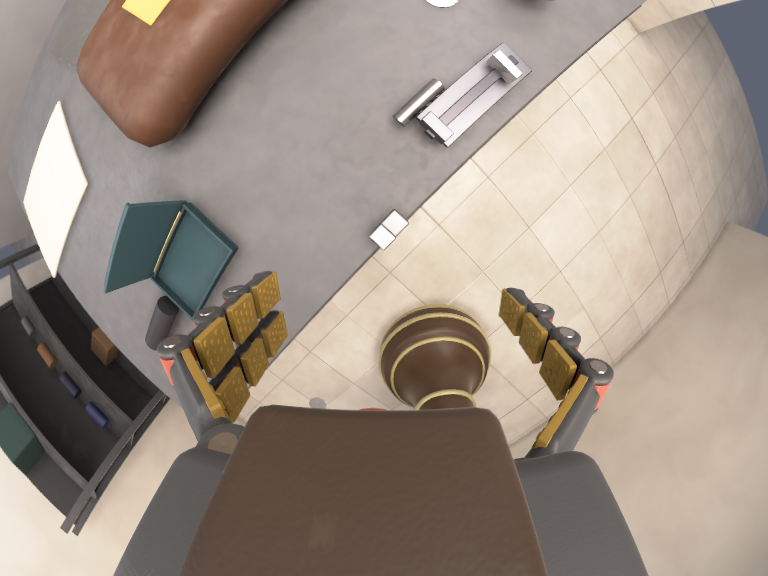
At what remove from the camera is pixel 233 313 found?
115 mm

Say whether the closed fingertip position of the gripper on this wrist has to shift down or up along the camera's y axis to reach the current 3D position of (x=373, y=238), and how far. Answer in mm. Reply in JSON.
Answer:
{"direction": "up", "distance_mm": 87}

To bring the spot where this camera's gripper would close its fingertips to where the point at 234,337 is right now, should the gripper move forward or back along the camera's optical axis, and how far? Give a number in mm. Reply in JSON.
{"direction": "back", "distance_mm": 49}

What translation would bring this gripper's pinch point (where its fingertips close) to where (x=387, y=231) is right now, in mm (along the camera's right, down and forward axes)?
(2, -97, 276)

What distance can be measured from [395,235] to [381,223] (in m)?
0.030

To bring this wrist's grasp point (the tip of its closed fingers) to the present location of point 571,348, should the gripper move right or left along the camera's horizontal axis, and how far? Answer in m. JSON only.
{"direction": "right", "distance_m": 0.074}

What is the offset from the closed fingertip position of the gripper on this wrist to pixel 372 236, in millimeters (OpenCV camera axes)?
(-22, -90, 279)

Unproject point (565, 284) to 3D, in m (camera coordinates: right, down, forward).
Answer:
(0.923, -0.018, 1.273)

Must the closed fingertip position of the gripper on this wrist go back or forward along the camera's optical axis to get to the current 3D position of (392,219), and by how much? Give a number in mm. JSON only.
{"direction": "forward", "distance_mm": 279}

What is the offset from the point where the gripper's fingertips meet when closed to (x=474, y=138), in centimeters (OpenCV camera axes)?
(14.1, -24.8, 23.6)

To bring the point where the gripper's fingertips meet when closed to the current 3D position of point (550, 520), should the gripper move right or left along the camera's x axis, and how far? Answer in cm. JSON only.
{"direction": "right", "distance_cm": 2.3}

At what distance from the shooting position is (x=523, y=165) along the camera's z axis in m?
1.072

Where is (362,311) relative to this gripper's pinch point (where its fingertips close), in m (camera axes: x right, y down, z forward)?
(-0.105, 0.102, 1.190)

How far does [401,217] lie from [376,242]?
56mm

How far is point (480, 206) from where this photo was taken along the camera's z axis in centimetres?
115.3

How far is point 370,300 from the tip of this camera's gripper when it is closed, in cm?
116.9

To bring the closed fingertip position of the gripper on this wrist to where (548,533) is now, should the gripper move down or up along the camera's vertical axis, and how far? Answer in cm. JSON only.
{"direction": "down", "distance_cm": 2.9}

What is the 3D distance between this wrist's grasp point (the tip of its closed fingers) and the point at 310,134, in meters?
0.372

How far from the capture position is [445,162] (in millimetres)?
422
